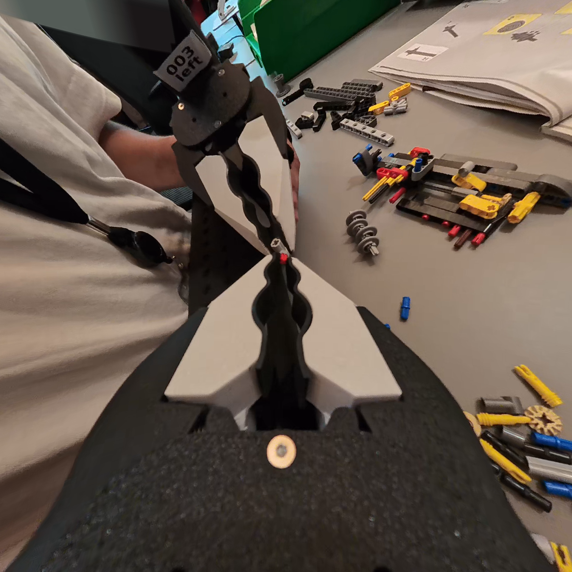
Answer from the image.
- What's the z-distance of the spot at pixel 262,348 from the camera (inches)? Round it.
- Depth: 3 inches.
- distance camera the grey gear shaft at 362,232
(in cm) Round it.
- Roughly 20 centimeters from the viewpoint.
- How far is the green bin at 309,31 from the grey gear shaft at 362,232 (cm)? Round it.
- Estimated: 42 centimeters.
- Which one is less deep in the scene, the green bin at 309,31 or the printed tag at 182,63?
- Pretty sure it's the printed tag.
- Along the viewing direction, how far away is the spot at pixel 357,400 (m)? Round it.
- 0.06 meters or so.
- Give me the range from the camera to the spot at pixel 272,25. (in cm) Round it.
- It's roughly 37 centimeters from the lens.
